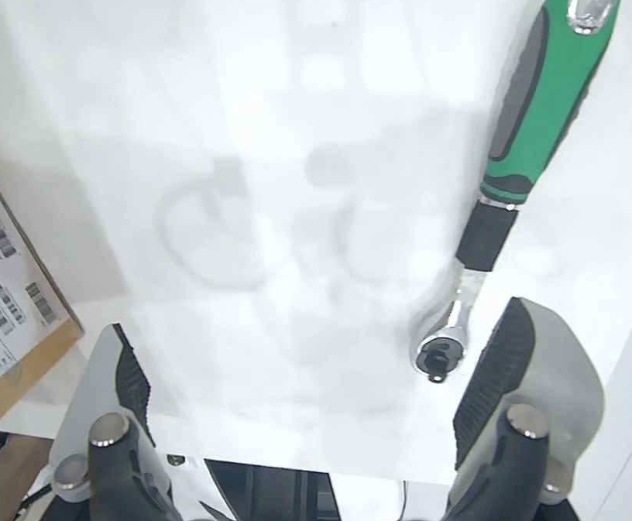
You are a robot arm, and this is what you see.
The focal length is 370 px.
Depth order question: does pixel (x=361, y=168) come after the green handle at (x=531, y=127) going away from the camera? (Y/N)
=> Y
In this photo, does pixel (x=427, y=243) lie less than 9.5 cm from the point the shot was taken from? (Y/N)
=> N
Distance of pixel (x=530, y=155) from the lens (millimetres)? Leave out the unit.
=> 149
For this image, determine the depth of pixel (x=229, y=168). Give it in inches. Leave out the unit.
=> 8.2
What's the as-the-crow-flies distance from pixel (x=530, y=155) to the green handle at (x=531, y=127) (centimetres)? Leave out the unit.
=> 1.1
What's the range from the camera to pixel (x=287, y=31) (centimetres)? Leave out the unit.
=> 16.8
